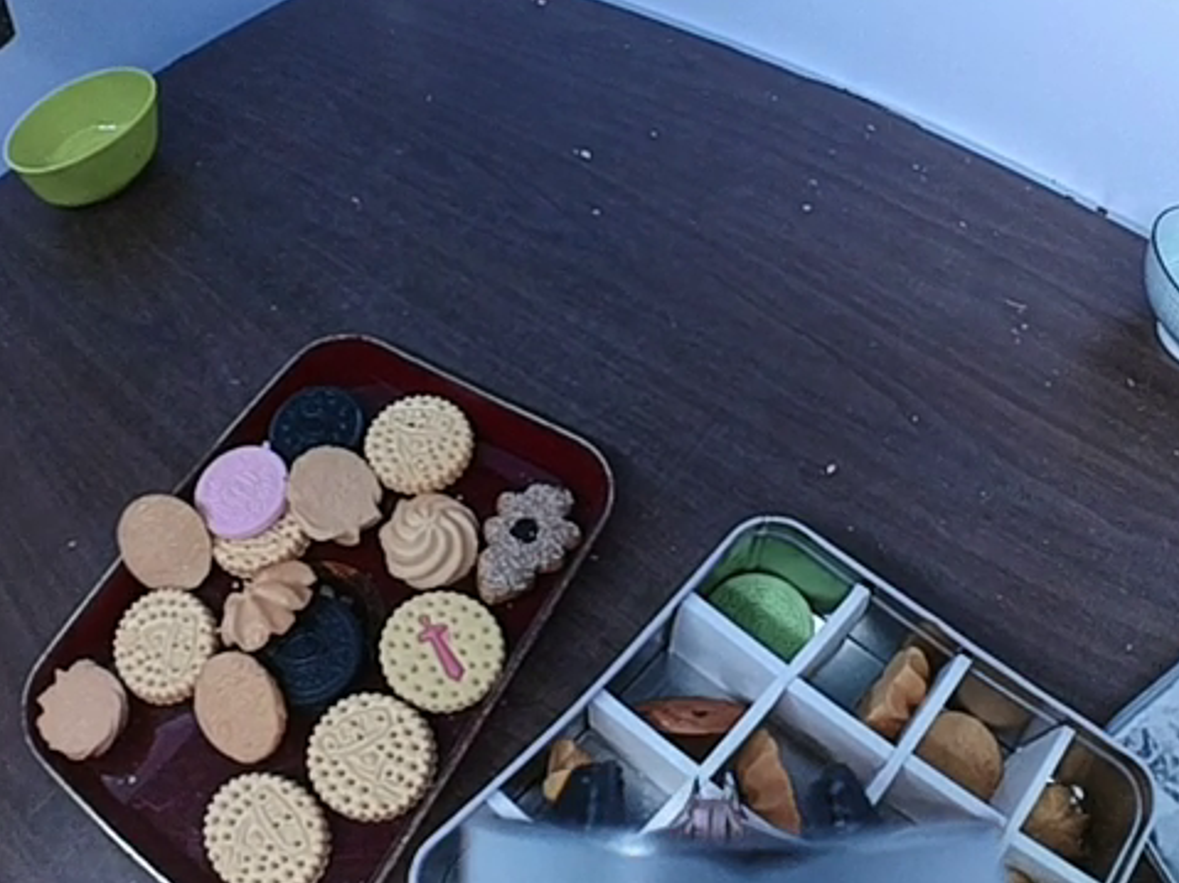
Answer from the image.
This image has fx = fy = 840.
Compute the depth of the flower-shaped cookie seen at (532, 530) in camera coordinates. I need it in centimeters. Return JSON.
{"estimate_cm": 32}
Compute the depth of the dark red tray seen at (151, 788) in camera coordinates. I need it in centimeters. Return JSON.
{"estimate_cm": 24}
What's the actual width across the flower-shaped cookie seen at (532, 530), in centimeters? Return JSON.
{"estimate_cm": 4}
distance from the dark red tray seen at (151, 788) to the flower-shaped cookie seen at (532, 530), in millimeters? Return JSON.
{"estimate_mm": 189}
